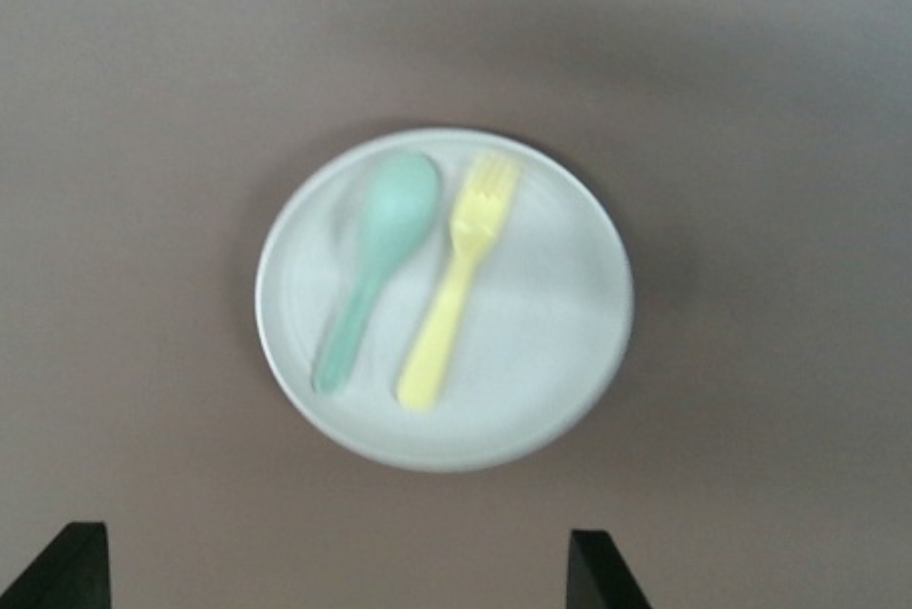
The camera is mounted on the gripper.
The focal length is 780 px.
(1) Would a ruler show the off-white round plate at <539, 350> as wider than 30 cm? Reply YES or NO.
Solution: NO
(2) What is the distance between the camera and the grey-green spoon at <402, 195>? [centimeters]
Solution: 39.8 cm
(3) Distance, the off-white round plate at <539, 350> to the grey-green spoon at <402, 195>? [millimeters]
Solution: 128 mm
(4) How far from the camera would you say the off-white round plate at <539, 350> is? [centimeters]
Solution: 45.2 cm
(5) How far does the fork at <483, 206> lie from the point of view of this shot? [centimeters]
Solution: 41.4 cm
